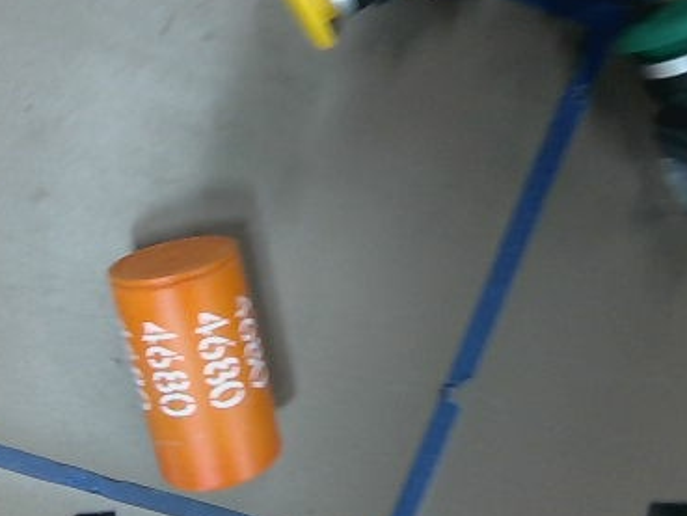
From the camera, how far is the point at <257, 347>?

around 31.1 cm

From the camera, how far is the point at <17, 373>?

around 33.5 cm

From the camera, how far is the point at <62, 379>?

around 33.7 cm

